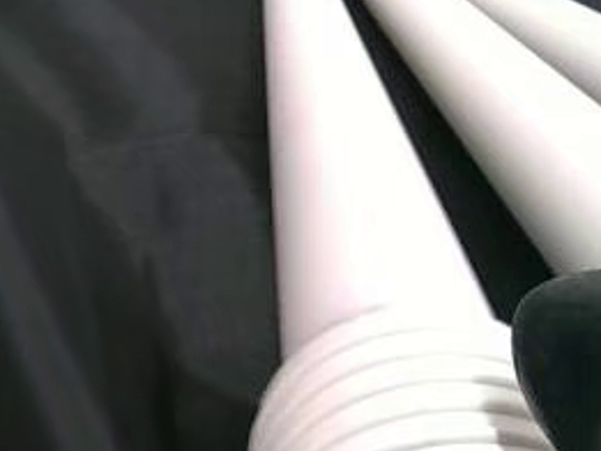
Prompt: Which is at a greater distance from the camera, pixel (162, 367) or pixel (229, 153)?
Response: pixel (229, 153)

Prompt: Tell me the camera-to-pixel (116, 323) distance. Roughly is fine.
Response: 21 cm

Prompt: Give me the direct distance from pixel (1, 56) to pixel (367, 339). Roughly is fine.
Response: 25 cm

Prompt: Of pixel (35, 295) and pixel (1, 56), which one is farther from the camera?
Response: pixel (1, 56)

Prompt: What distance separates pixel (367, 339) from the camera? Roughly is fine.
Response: 13 cm

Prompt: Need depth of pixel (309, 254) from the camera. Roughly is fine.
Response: 17 cm

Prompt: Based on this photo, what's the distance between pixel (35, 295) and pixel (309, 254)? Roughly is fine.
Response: 8 cm

